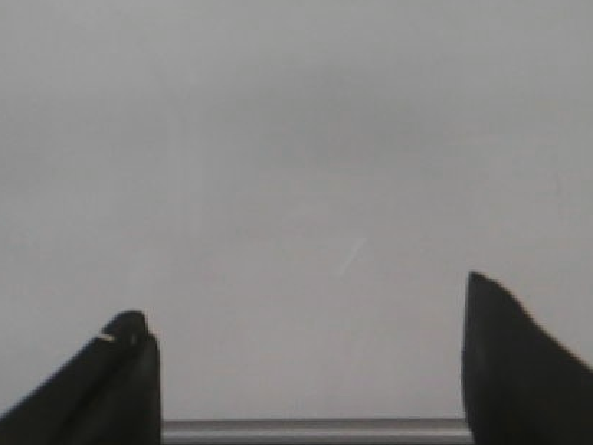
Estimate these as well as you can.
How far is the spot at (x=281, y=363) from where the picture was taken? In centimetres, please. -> 43.2 centimetres
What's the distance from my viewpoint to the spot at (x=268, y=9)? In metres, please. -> 0.329 metres
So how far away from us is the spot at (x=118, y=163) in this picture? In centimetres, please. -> 37.9 centimetres
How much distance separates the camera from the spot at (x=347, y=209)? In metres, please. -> 0.374 metres
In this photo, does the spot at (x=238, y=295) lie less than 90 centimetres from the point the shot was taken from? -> Yes
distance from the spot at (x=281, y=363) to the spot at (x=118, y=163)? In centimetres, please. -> 15.3 centimetres
